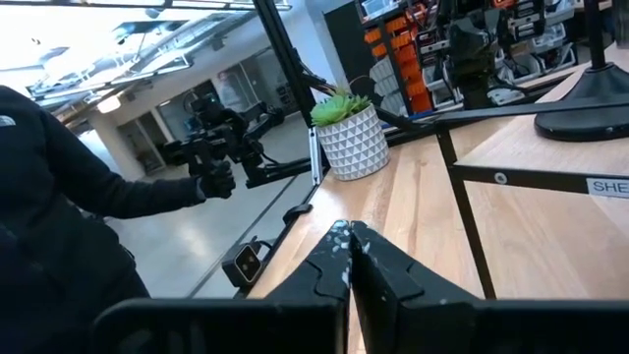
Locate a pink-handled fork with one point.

I can't tell, because I don't see any pink-handled fork.

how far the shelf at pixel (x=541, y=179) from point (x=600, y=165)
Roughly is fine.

roughly 25 mm

